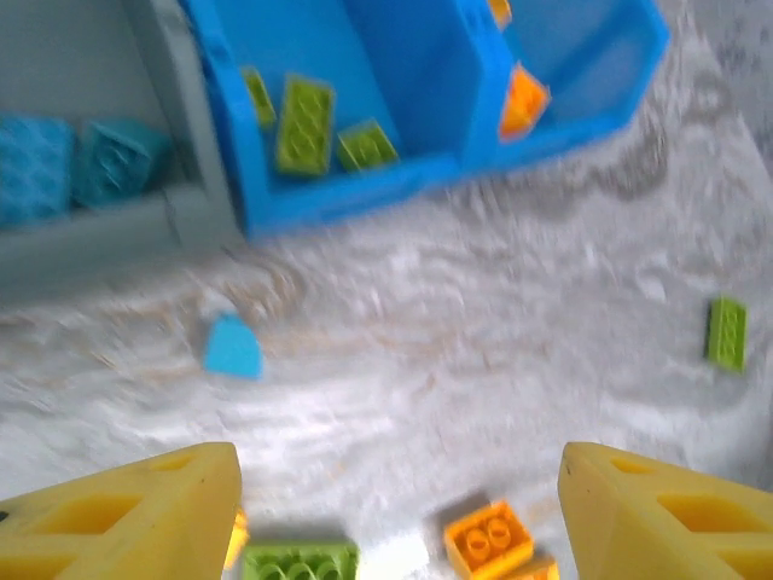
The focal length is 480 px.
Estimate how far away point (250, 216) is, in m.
0.250
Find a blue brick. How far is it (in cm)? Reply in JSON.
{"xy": [125, 154], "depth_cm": 26.5}
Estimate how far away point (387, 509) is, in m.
0.302
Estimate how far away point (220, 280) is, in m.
0.298
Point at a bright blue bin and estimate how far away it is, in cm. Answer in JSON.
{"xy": [423, 67], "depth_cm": 30.7}
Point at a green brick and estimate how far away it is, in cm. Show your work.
Pixel: (304, 138)
Edge pixels: (280, 124), (331, 129)
Size in pixels = sqrt((331 - 280)**2 + (129 - 124)**2) = 51 px
Real size ~ 3.4 cm
Distance = focal length * real size / size in pixels = 480 * 3.4 / 51 = 32.0 cm
